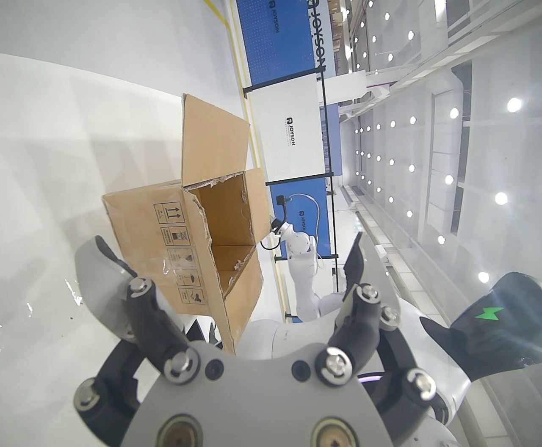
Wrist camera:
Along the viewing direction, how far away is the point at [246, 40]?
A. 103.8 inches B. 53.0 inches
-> A. 103.8 inches
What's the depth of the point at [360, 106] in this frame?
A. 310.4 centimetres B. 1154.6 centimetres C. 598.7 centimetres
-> C. 598.7 centimetres
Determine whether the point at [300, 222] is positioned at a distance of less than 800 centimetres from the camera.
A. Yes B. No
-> A. Yes
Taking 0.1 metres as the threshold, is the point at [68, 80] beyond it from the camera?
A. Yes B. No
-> A. Yes
